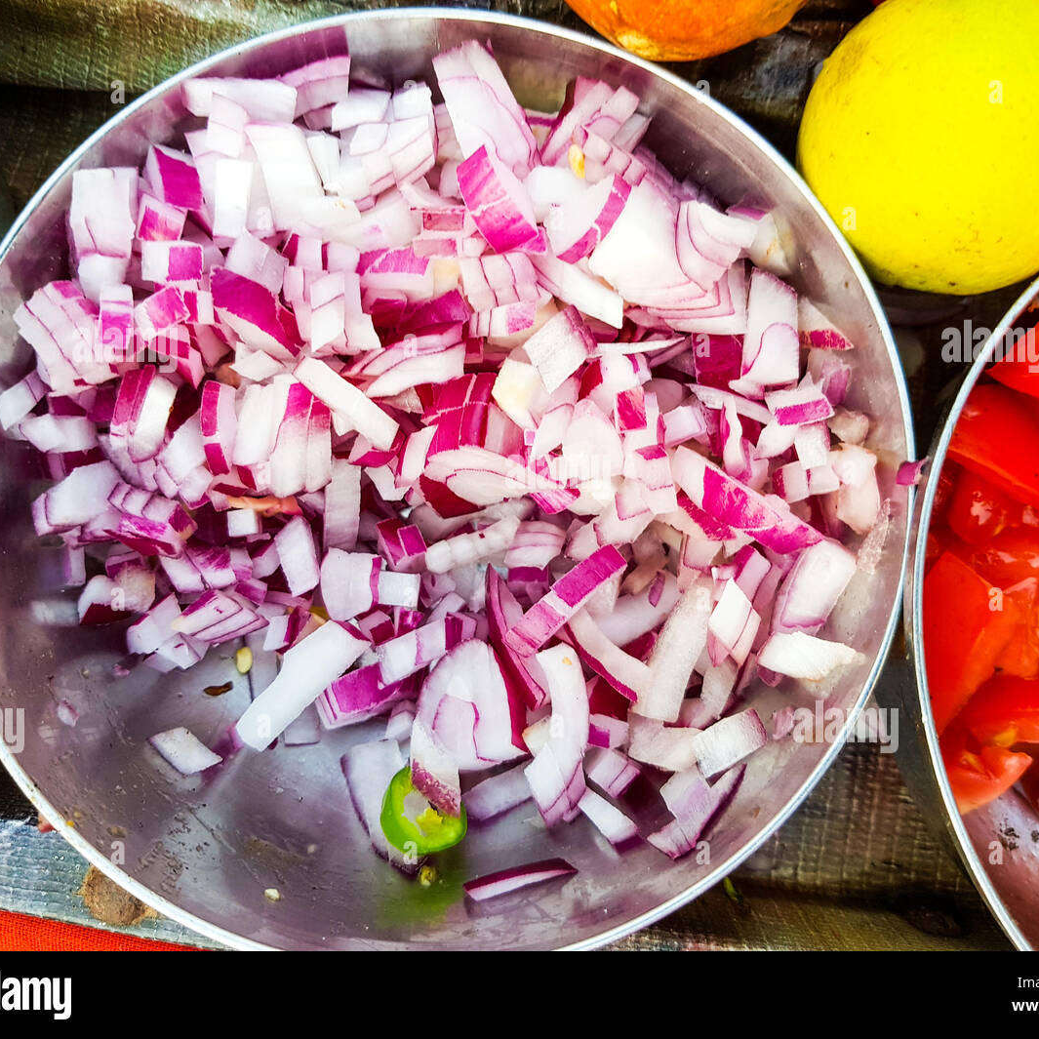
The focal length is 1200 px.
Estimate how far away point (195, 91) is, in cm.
18.8
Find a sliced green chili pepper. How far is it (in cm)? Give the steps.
Position in the image: (418, 819)
Endpoints: (385, 794), (452, 845)
Size in the image = √((452 - 385)² + (845 - 794)²) = 84 px
True size ≈ 1.4 cm
Distance = focal length · true size / size in the image = 1200 · 1.4 / 84 = 20.0 cm
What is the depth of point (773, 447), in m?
0.196
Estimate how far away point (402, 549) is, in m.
0.206
